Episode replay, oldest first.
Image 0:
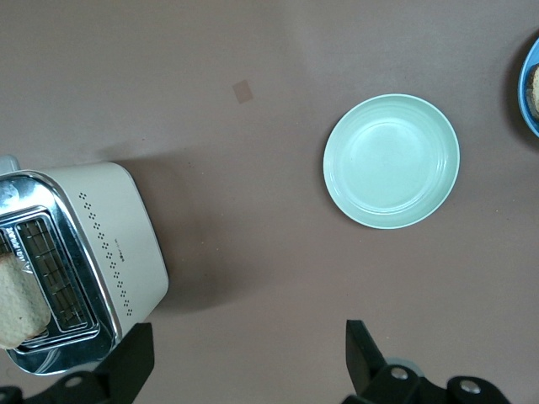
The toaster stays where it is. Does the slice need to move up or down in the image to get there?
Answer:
up
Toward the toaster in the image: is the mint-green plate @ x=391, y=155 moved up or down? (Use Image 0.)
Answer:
down
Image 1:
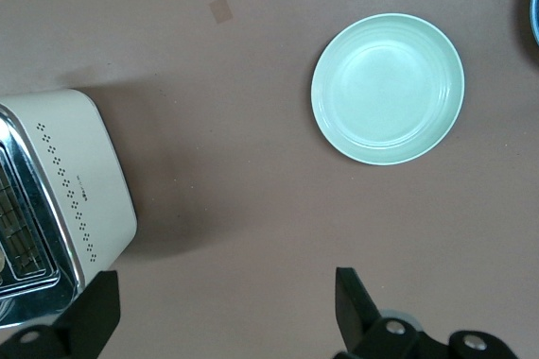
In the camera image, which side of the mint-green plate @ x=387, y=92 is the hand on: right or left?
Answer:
left
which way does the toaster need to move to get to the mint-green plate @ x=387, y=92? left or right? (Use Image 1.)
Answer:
right
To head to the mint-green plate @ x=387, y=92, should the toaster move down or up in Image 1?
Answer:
up
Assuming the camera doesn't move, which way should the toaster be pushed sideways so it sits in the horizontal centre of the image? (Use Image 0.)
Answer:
right
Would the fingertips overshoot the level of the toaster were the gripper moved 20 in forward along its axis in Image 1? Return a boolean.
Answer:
true
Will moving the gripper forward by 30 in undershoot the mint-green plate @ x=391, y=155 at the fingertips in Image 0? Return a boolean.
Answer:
false
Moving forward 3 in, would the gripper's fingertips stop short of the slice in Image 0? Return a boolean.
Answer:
true
